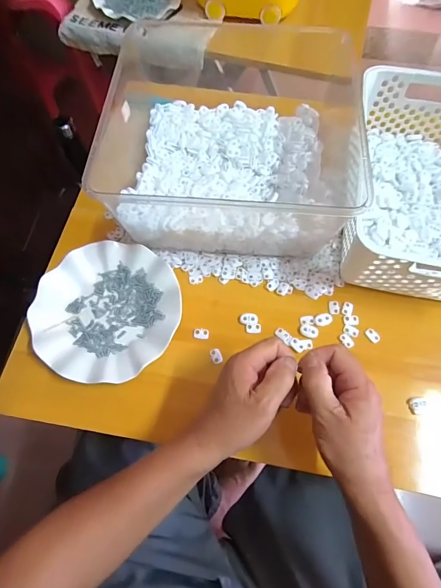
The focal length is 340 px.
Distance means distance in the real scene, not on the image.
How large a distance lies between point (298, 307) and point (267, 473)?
0.252 m

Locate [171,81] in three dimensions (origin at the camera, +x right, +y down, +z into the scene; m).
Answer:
(-0.106, -0.463, 0.749)

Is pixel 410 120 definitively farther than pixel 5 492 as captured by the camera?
No

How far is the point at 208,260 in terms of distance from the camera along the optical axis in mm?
478

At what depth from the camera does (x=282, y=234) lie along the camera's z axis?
1.381ft

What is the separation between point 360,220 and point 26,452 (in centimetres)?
85.2

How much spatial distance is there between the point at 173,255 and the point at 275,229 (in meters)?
0.149

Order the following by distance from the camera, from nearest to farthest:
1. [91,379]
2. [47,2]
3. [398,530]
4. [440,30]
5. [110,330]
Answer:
[398,530], [91,379], [110,330], [47,2], [440,30]

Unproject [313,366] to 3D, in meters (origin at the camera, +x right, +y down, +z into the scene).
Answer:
(0.086, 0.067, 0.318)

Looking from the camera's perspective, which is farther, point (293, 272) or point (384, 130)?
point (384, 130)

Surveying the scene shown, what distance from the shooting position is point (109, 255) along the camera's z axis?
1.527 ft

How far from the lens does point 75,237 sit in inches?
19.92

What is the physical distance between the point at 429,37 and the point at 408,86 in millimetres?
1569

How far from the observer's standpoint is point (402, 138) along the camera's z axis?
1.785ft

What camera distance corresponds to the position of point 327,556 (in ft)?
1.337

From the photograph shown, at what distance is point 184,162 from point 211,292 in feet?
0.690

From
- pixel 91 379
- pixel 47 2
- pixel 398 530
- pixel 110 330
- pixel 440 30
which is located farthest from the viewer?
pixel 440 30

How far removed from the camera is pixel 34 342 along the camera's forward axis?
413mm

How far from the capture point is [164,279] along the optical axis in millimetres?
450

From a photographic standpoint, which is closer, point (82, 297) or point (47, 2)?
point (82, 297)

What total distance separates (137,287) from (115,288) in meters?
0.030

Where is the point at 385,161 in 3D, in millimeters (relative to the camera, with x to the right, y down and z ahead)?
(247, -198, 516)

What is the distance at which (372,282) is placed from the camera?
43.8cm
